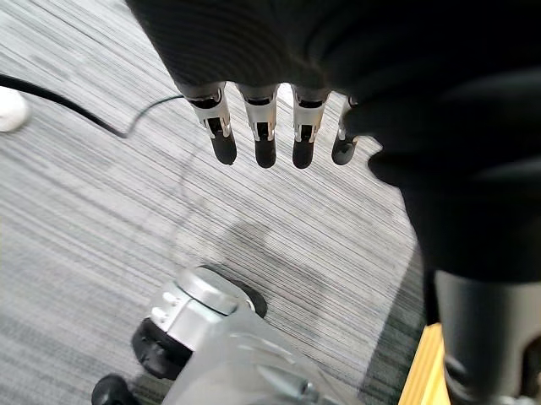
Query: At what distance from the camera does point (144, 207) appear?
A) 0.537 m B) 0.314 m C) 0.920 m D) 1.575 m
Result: A) 0.537 m
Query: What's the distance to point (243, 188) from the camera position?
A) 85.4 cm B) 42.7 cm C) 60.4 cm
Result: C) 60.4 cm
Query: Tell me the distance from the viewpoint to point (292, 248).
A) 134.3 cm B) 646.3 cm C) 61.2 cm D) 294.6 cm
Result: C) 61.2 cm
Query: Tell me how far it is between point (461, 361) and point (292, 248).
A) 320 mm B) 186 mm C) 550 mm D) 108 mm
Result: C) 550 mm
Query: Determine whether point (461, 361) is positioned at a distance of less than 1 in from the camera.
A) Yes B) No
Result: B) No
